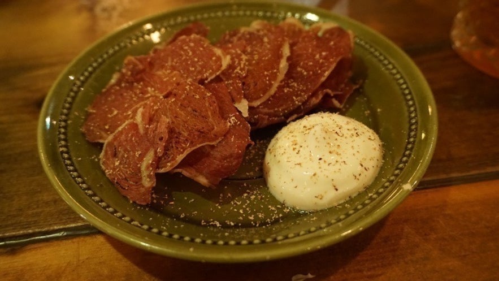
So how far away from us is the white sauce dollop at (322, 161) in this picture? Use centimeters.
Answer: 26.4 centimeters
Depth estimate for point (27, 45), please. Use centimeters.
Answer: 38.5 centimeters
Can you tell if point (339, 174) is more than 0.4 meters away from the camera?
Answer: no
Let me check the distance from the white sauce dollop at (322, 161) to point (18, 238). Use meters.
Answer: 0.149 meters
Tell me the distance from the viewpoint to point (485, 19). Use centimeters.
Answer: 33.6 centimeters
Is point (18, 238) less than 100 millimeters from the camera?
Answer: no
